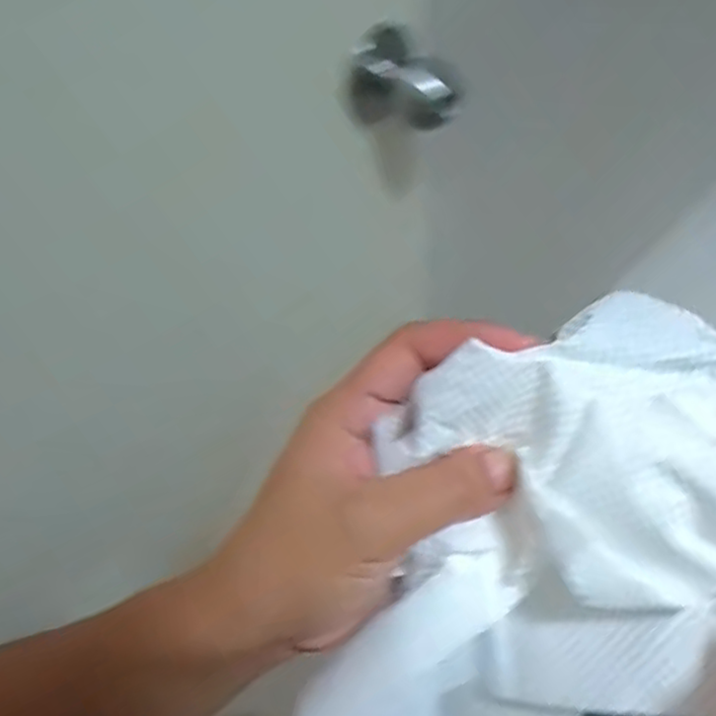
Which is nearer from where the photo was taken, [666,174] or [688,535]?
[688,535]

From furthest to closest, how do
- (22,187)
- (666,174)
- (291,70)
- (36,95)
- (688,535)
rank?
1. (666,174)
2. (291,70)
3. (22,187)
4. (36,95)
5. (688,535)

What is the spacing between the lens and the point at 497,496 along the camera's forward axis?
8.92 inches

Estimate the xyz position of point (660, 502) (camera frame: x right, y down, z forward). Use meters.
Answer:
(0.082, 0.039, 0.186)

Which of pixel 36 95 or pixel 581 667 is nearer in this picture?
pixel 581 667

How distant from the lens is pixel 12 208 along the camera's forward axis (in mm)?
349

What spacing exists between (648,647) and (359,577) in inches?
3.48

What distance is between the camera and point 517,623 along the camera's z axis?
0.763ft

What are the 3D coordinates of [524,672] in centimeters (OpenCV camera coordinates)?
(5.5, 10.3, 22.9)

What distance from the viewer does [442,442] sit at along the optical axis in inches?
8.86

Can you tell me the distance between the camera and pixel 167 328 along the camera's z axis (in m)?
0.51

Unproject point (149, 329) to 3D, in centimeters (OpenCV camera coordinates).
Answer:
(-14.0, -1.9, 50.2)

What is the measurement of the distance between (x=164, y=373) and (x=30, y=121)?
0.27 m

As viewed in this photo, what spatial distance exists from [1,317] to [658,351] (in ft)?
1.19

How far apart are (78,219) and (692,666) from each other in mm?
344

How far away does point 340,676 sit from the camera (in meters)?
0.24

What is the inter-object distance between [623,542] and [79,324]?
0.38 meters

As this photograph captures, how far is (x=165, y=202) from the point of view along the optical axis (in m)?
0.42

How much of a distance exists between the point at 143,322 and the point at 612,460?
370mm

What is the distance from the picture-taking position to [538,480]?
212mm

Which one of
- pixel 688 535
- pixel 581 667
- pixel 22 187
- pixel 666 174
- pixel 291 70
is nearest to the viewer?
pixel 688 535

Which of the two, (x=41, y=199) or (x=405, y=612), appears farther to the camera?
(x=41, y=199)

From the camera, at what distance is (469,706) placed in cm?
25.7
